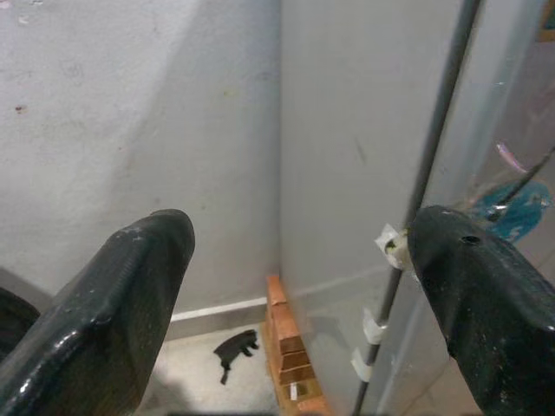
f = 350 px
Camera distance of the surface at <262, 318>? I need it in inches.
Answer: ~41.1 in
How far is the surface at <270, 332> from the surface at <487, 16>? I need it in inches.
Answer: ~33.9 in
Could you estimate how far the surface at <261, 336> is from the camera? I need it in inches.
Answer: ~39.6 in
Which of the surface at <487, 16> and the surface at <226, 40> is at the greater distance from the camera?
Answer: the surface at <226, 40>
